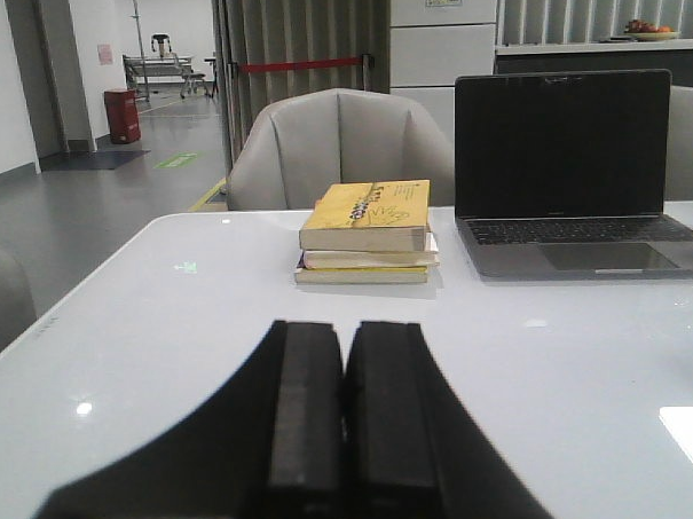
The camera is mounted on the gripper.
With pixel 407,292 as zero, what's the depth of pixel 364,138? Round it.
approx. 55 cm
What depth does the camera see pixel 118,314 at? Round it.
approx. 60 cm
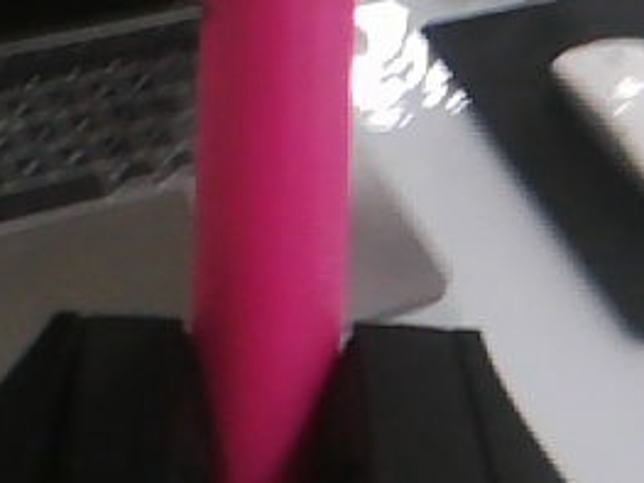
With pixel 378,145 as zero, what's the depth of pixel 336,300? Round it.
approx. -43 cm
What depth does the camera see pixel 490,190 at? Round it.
approx. 54 cm
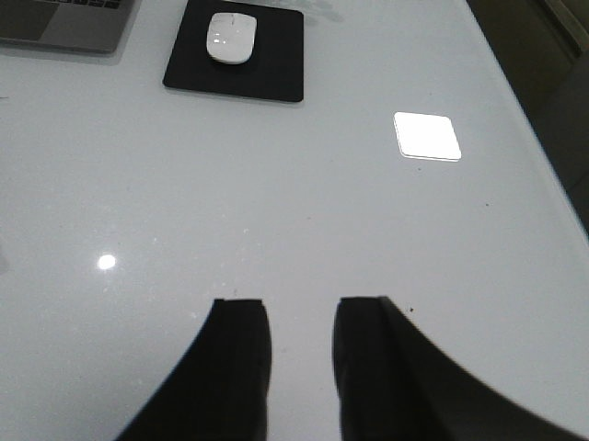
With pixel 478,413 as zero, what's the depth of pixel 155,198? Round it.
approx. 35 cm
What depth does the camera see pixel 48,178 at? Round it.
approx. 42 cm
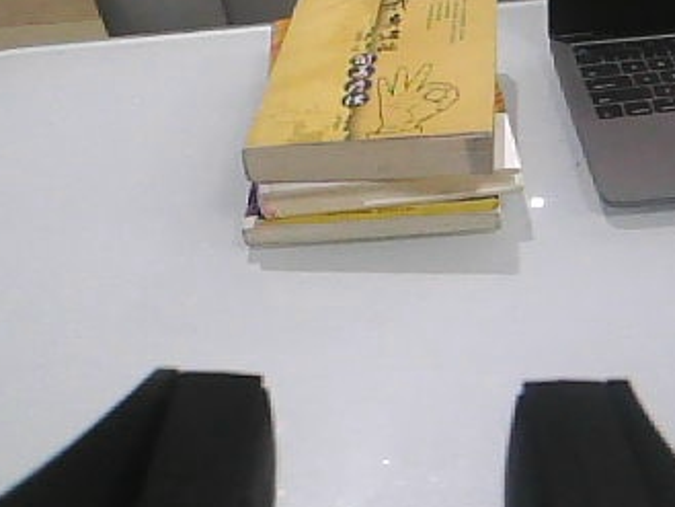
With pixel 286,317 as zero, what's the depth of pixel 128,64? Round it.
approx. 25 cm
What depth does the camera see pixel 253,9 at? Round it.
approx. 108 cm
